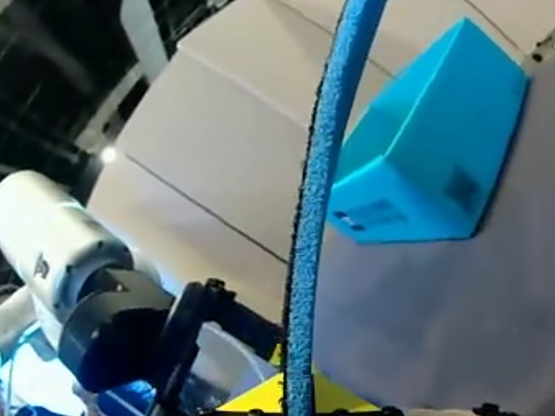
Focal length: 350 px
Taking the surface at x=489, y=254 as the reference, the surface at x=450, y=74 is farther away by 0.07 metres.
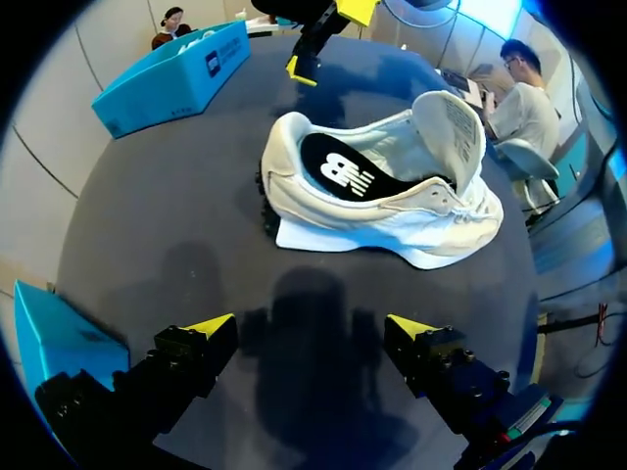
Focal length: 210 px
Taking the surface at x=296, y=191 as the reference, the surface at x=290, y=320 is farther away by 0.05 metres.
